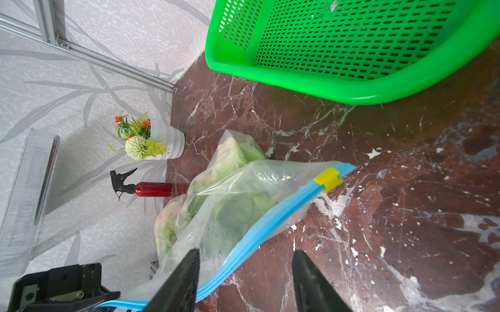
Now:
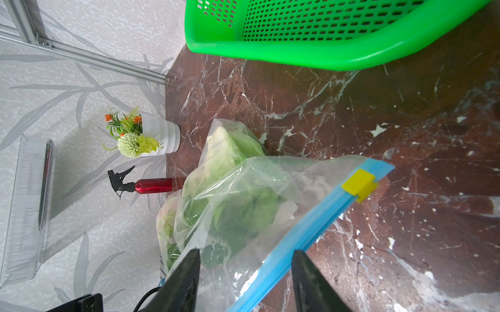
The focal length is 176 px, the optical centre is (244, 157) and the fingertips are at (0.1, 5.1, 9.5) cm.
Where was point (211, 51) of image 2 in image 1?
[228, 71]
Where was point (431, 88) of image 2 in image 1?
[417, 123]
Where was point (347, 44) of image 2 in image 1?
[350, 85]
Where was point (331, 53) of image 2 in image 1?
[336, 89]
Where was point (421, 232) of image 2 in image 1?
[408, 242]
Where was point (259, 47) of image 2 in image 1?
[272, 74]
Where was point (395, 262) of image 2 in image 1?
[385, 269]
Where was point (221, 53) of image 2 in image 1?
[237, 74]
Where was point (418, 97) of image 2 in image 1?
[406, 129]
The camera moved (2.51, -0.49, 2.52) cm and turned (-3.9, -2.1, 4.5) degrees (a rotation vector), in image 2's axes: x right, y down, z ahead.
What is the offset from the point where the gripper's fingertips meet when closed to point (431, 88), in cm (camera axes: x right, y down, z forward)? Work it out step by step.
Same point in image 1: (417, 123)
Lens distortion: small
Corrected for the turn = (417, 123) rotated by (3.9, 2.1, -4.5) degrees = (430, 94)
Shift in y = 94 - 88 = 6 px, too small to triangulate
Depth by eye ~ 14.6 cm
Right of the camera ~ 15.6 cm
Down from the camera ~ -5.4 cm
From the fingertips = (right, down, depth) - fingertips = (15.6, -5.4, 14.6) - (0.1, 5.1, 9.5) = (15.5, -10.5, 5.1) cm
Between the fingers? no
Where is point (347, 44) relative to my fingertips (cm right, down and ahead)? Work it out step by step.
Same point in image 1: (350, 85)
Lens distortion: small
Corrected for the turn = (350, 85) rotated by (3.9, 2.1, -4.5) degrees = (356, 60)
Shift in y = 60 - 44 = 16 px
Pixels from centre = 60 - 157 = -97 px
Depth = (focal length * move down - pixels from centre * move ahead) / shift = (176 * (-0.49) - (-97) * 2.52) / 16 = (-86.24 - (-244.44)) / 16 = 158.2 / 16 = 9.9 cm
Right of the camera ~ 5.8 cm
Down from the camera ~ -6.0 cm
From the fingertips = (right, down, depth) - fingertips = (5.8, -6.0, 9.9) - (0.1, 5.1, 9.5) = (5.7, -11.1, 0.4) cm
Between the fingers? no
